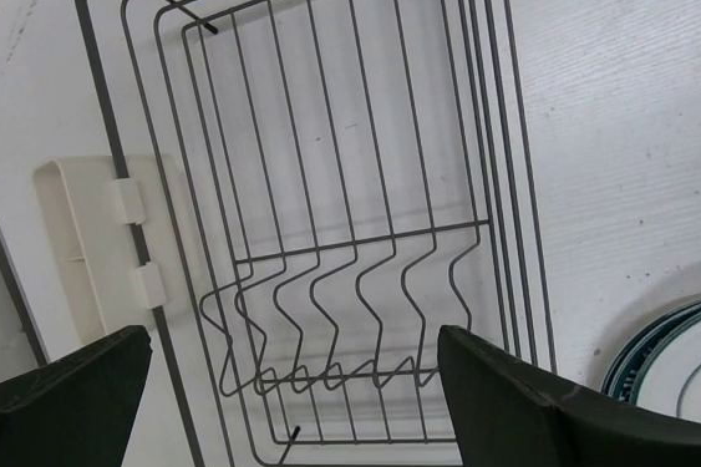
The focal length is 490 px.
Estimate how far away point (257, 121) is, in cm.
40.1
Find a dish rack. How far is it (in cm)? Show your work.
Position in the image: (339, 120)
Opposite edges: (184, 274), (538, 228)
Apparent size = sqrt((538 - 184)**2 + (274 - 228)**2) = 357 px
True size ~ 26.5 cm
Depth = focal length * true size / apparent size = 490 * 26.5 / 357 = 36.4 cm
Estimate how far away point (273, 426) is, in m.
0.464
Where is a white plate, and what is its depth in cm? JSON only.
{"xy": [669, 384], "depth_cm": 34.0}
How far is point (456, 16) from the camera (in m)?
0.341
